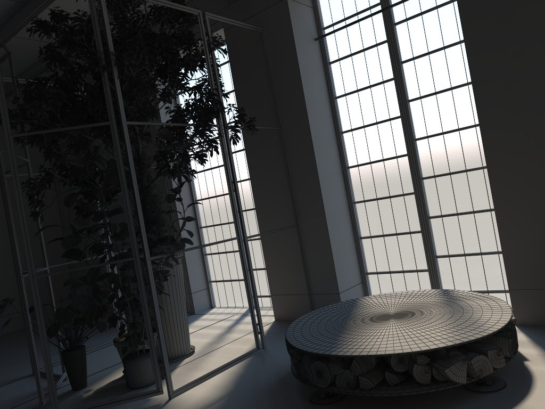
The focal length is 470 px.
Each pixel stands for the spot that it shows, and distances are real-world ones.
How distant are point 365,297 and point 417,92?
7.27 ft

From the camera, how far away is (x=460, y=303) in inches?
145

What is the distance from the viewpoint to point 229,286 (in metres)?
7.06

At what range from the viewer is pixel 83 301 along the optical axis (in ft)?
12.2

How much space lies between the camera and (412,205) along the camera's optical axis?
5.14m

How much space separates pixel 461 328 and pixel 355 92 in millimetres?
3127

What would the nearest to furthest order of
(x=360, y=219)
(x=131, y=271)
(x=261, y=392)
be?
(x=261, y=392), (x=360, y=219), (x=131, y=271)

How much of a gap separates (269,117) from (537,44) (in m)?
2.79

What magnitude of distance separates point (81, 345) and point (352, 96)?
3900 millimetres

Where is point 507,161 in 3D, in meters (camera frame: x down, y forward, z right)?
(-0.36, 3.98, 1.98)

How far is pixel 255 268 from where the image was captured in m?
6.69

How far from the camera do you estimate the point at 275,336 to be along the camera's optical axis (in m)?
5.08

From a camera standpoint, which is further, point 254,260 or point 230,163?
point 254,260

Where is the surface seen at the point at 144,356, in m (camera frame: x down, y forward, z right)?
(1.35, 4.20, -1.14)

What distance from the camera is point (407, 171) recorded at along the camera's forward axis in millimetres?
5129

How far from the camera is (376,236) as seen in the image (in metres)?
5.43

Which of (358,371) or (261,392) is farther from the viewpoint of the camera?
(261,392)

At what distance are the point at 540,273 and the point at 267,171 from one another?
3.00 metres

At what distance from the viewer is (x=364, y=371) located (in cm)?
297

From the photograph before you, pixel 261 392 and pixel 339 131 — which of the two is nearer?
pixel 261 392

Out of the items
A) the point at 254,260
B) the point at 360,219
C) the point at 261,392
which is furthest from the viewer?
the point at 254,260

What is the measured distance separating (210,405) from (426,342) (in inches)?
65.1

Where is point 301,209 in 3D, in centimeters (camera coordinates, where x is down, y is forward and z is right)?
(6, 537, 33)
